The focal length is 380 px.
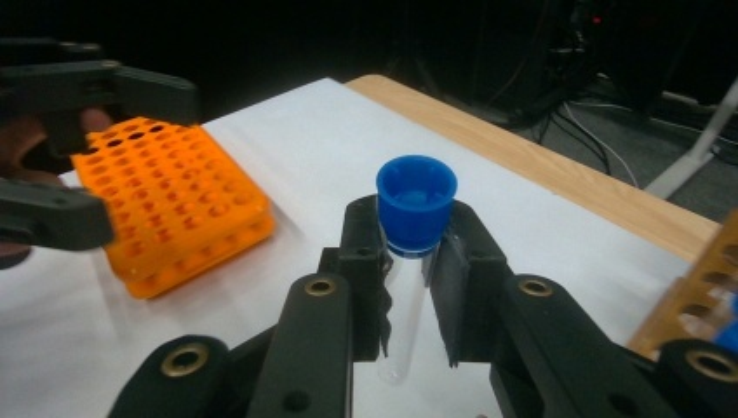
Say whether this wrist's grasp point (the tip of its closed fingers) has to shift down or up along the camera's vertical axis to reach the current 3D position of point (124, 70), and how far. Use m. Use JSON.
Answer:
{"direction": "up", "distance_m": 0.079}

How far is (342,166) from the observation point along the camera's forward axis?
0.43 metres

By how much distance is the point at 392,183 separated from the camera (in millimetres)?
75

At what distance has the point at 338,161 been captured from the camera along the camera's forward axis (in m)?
0.44

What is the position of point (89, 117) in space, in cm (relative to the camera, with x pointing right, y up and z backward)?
(-14.8, 4.8, -19.9)

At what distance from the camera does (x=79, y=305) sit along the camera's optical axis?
12.04 inches

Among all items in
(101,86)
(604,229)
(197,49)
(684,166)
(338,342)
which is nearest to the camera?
(338,342)

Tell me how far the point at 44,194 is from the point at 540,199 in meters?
0.37

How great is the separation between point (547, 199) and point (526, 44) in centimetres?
121.4

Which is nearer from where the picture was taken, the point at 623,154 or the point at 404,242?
the point at 404,242

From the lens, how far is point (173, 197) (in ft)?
1.09

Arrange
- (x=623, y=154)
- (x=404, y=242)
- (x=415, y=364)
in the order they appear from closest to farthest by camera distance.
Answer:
(x=404, y=242) < (x=415, y=364) < (x=623, y=154)

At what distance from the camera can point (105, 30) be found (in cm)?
80.8

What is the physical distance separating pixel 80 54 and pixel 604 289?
383 millimetres

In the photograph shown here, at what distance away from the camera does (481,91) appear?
1546 millimetres

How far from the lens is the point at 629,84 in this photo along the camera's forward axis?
153.8 centimetres

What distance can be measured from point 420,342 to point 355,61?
1.38 m

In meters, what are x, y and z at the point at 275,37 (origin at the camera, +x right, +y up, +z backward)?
(-0.283, 0.525, -1.157)

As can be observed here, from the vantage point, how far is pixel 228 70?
1.07 meters

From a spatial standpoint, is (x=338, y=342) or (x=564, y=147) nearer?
(x=338, y=342)

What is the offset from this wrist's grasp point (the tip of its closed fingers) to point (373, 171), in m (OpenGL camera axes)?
(-0.003, 0.048, -0.310)

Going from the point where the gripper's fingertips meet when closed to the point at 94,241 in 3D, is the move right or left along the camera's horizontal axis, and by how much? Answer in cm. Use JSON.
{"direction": "left", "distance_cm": 10.9}

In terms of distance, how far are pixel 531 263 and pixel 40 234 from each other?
0.32 meters

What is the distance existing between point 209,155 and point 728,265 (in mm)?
400

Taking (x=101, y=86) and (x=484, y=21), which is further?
(x=484, y=21)

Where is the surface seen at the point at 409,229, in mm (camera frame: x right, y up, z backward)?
(8, -4, -71)

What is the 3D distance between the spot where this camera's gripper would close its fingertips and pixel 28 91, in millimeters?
189
